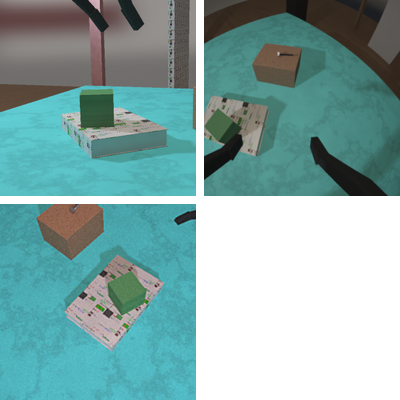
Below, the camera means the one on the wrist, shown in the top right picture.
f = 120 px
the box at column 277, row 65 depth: 28.4 centimeters
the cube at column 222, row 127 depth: 18.9 centimeters
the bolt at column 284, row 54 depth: 29.5 centimeters
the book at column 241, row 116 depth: 25.8 centimeters
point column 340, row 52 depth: 46.9 centimeters
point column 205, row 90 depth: 30.7 centimeters
